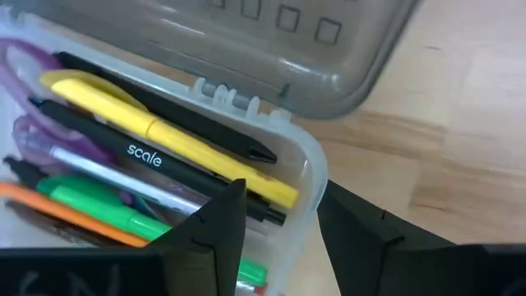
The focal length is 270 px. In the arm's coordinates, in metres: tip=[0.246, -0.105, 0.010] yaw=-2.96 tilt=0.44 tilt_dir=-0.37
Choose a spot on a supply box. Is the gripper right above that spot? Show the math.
Supply box: pixel (308, 178)
Spot straight below the gripper: (290, 191)
Error right in the picture ~ 0.004 m
Error up in the picture ~ 0.002 m
Picture right, in the arm's axes = (cos(yaw), sin(yaw)) = (cos(-2.96), sin(-2.96)) = (-0.984, -0.181)
Picture up, in the arm's axes = (-sin(yaw), cos(yaw)) = (0.181, -0.984)
Move = error right * picture right + error up * picture up = 0.004 * (-0.984, -0.181) + 0.002 * (0.181, -0.984) = (-0.004, -0.003) m
Target = tip + move = (0.246, -0.105) + (-0.004, -0.003) = (0.242, -0.108) m
Length of the move = sqrt((-0.004)**2 + (-0.003)**2) = 0.005 m
Lined up (within 0.02 m)? 0.005 < 0.02, so yes
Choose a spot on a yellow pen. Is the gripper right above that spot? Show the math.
Yellow pen: pixel (164, 131)
Spot straight below the gripper: (290, 191)
Error right in the picture ~ -0.051 m
Error up in the picture ~ 0.025 m
Picture right, in the arm's axes = (cos(yaw), sin(yaw)) = (cos(-2.96), sin(-2.96)) = (-0.984, -0.181)
Picture up, in the arm's axes = (-sin(yaw), cos(yaw)) = (0.181, -0.984)
Move = error right * picture right + error up * picture up = -0.051 * (-0.984, -0.181) + 0.025 * (0.181, -0.984) = (0.055, -0.015) m
Target = tip + move = (0.246, -0.105) + (0.055, -0.015) = (0.301, -0.120) m
Length of the move = sqrt(0.055**2 + (-0.015)**2) = 0.057 m
Lined up (within 0.02 m)? 0.057 >= 0.02, so no
